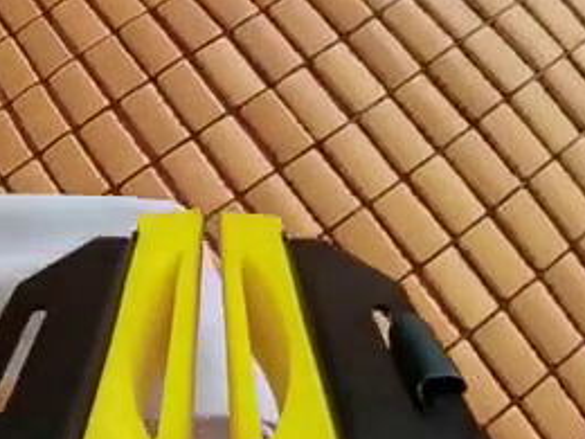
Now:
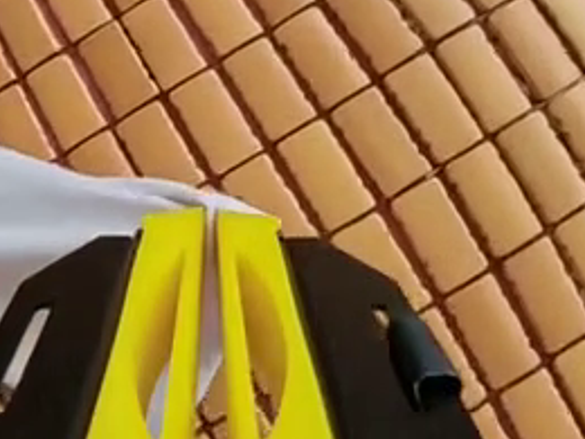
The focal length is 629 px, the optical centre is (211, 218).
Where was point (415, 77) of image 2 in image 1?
[499, 121]
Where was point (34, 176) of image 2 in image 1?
hidden
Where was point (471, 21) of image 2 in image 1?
[530, 79]
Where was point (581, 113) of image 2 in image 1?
out of view
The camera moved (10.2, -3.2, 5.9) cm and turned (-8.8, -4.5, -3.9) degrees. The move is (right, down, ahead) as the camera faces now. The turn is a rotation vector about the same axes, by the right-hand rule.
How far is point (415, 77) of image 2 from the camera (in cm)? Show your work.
Match in image 1: (499, 121)
Lens distortion: too large to triangulate
Depth ≈ 22.5 cm
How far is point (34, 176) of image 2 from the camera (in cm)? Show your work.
Match in image 1: hidden, so can't triangulate
Depth ≈ 24.4 cm
